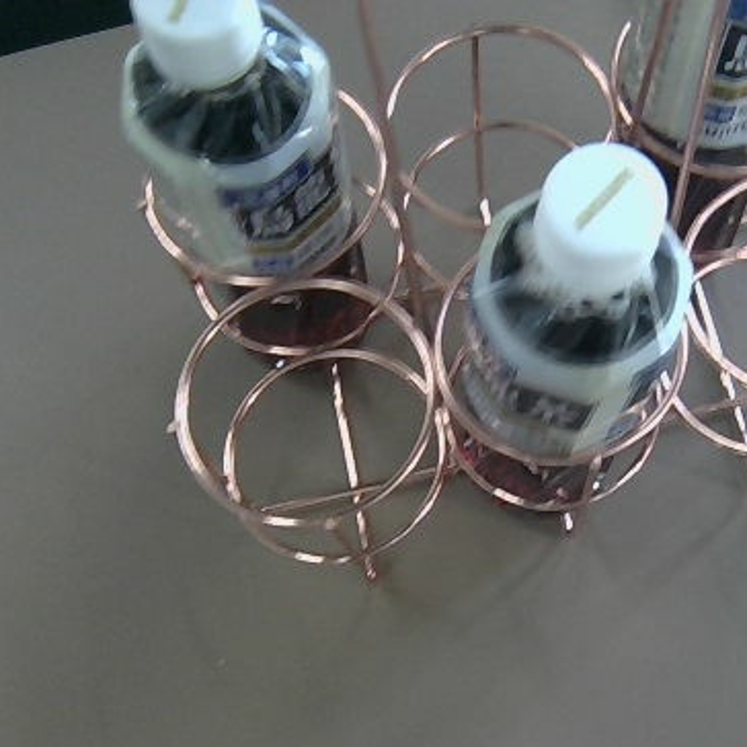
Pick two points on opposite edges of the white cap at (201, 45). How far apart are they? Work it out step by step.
True span ≈ 3.1 cm
Endpoints: (144, 45), (259, 45)
Span in pixels = 259 - 144 = 115 px
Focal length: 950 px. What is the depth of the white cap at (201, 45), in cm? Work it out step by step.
Distance from the camera = focal length · true span / span in pixels = 950 · 3.1 / 115 = 25.6 cm
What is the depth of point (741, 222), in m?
0.440
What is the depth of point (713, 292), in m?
0.432
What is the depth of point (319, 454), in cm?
41.5
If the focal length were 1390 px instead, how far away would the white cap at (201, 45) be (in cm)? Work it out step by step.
Distance from the camera = focal length · true span / span in pixels = 1390 · 3.1 / 115 = 37.5 cm
